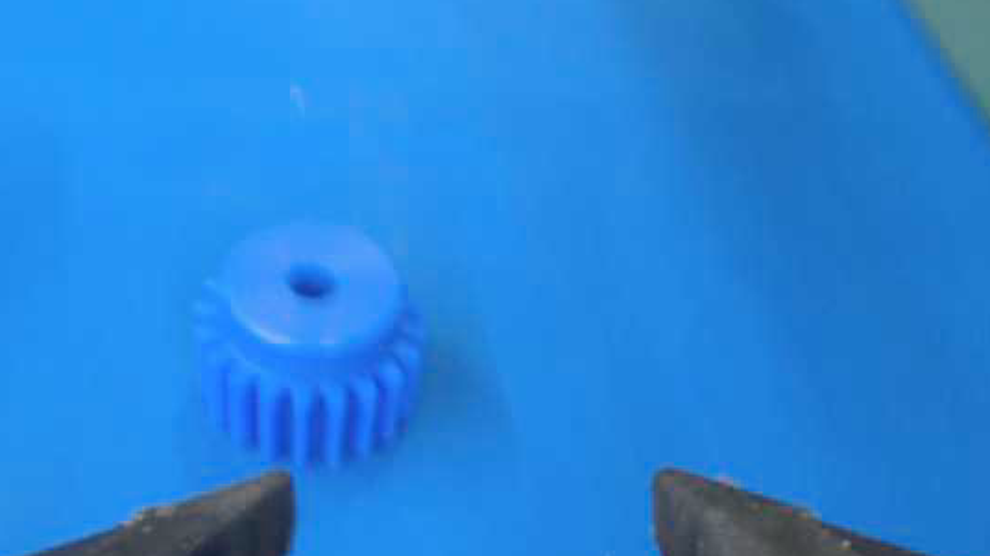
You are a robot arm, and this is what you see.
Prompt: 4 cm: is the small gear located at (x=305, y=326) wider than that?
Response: yes

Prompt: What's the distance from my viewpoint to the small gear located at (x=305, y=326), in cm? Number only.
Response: 31.2

